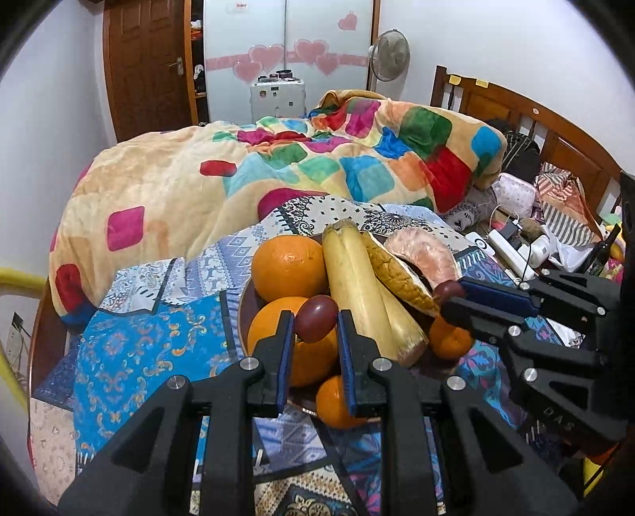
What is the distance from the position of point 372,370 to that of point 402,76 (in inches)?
80.59

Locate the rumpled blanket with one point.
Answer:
[278,167]

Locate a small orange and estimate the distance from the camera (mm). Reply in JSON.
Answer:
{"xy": [335, 403], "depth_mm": 114}

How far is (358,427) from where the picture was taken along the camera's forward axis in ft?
0.46

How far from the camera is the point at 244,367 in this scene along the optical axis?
0.07 m

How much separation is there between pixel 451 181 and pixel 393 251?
41.7 cm

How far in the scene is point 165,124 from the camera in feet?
5.78

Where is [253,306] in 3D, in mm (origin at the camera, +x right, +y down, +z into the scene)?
(-55, 43, 200)

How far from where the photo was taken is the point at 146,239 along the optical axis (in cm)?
34.0

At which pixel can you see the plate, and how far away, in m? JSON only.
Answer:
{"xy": [243, 310], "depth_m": 0.193}

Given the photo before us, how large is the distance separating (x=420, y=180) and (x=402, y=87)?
61.56 inches

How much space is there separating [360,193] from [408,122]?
12.64 inches

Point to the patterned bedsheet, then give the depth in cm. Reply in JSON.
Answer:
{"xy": [131, 357], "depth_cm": 16.2}

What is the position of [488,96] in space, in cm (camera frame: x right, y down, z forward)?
(94.3, -88.2, 88.0)

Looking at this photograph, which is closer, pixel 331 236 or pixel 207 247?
pixel 331 236

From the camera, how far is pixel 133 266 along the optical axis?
1.069ft

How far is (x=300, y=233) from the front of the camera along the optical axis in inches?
13.01

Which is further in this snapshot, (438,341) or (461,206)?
(461,206)

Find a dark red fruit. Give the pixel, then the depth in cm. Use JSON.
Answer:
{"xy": [316, 324], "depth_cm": 11.2}

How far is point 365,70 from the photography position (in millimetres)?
1637

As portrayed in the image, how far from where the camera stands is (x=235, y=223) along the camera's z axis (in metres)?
0.36

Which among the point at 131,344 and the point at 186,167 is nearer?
the point at 131,344
